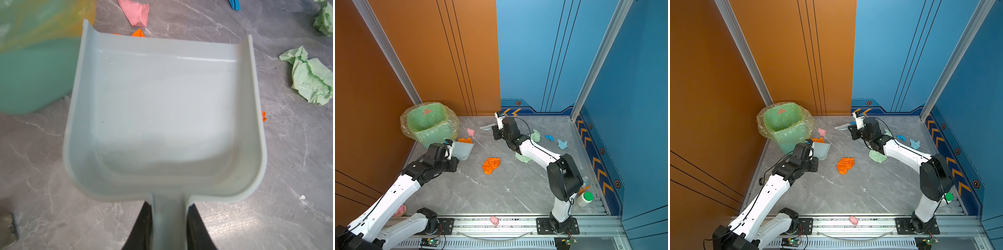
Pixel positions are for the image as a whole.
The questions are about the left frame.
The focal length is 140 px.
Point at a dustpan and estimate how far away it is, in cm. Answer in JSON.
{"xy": [164, 108], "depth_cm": 11.8}
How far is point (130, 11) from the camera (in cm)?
31.0
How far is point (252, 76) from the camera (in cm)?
11.1
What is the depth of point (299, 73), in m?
0.316
